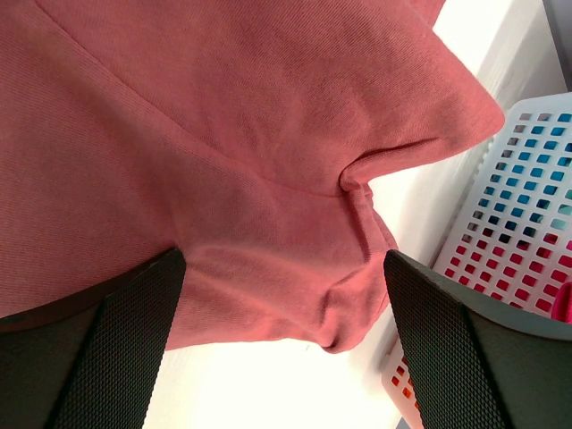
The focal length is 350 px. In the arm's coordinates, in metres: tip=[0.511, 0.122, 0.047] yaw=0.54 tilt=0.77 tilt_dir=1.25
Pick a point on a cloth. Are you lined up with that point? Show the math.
Cloth: at (221, 130)
Spot straight below the gripper: (276, 253)
Offset right in the picture ≈ -0.016 m
Offset up in the picture ≈ 0.053 m
Picture right, in the arm's axes = (cos(yaw), sin(yaw)) = (cos(0.54), sin(0.54)) = (0.858, 0.514)
Picture up, in the arm's axes = (-sin(yaw), cos(yaw)) = (-0.514, 0.858)
Move = offset right * picture right + offset up * picture up = -0.016 * (0.858, 0.514) + 0.053 * (-0.514, 0.858) = (-0.041, 0.037) m
Target = tip + move = (0.511, 0.122) + (-0.041, 0.037) = (0.470, 0.159) m
Length of the move = sqrt((-0.041)^2 + 0.037^2) = 0.055 m
Lined up (within 0.02 m)? 0.055 >= 0.02, so no
